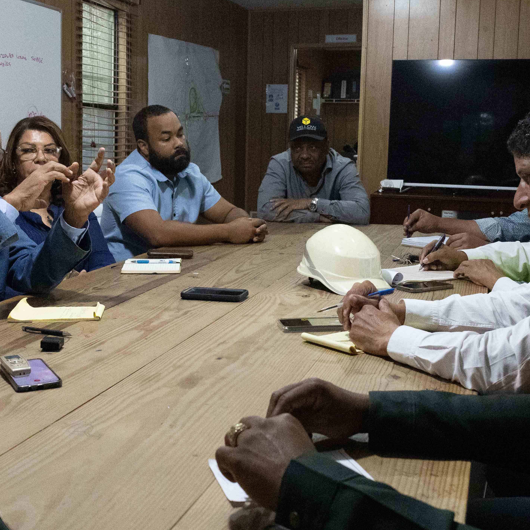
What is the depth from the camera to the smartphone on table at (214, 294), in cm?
191.9
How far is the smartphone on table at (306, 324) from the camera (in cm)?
163.5
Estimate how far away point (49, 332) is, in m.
1.559
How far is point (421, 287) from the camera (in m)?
2.129
